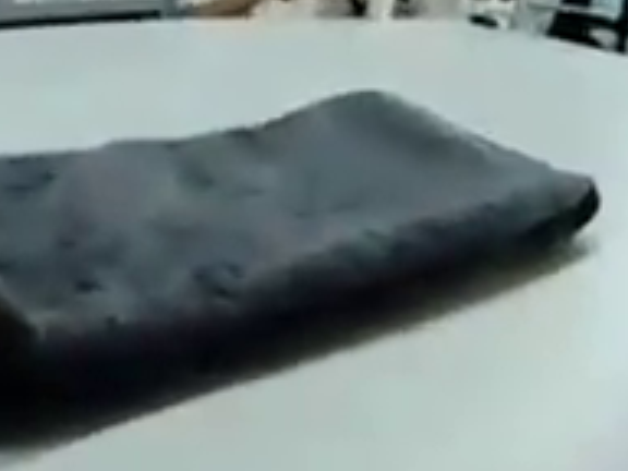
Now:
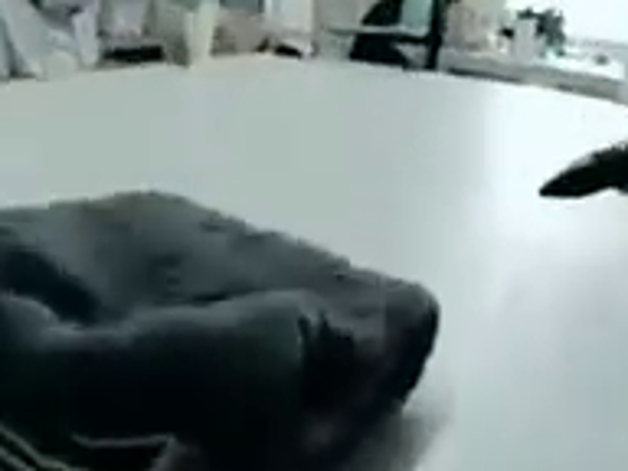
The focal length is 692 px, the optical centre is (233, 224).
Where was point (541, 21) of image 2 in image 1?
out of view
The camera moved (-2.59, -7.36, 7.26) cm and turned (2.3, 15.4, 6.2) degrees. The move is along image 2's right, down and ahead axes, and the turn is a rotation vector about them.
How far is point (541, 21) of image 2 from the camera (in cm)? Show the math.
In image 1: out of view, so can't triangulate
Depth by eye ≈ 364.3 cm
